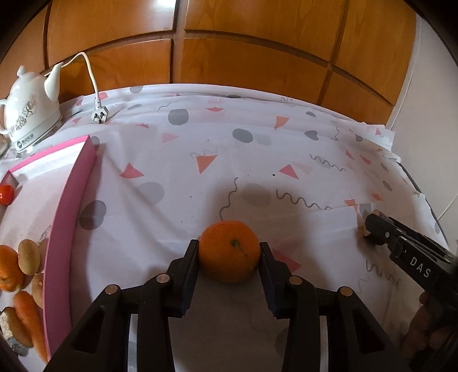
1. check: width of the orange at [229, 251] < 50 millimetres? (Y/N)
Y
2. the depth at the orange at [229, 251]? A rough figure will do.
around 9 centimetres
